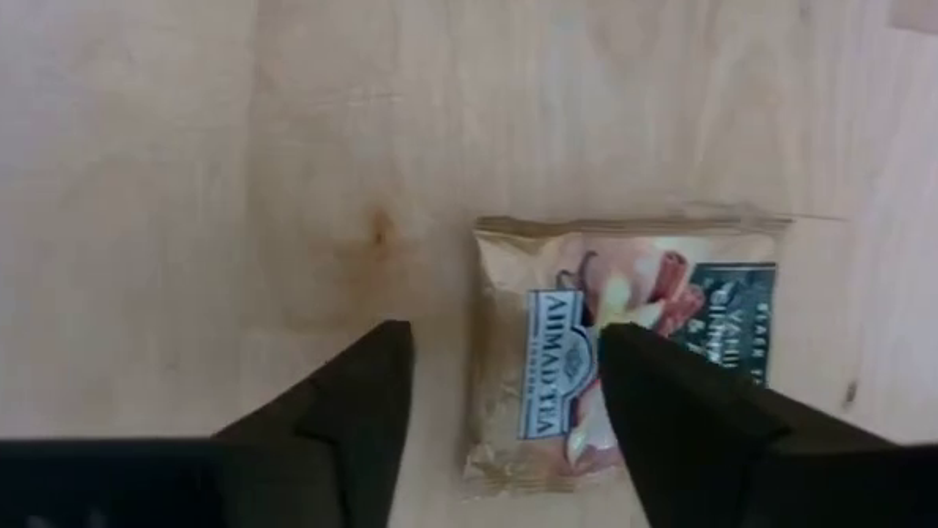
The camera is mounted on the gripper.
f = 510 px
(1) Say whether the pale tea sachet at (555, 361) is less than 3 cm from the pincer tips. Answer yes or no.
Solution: Yes
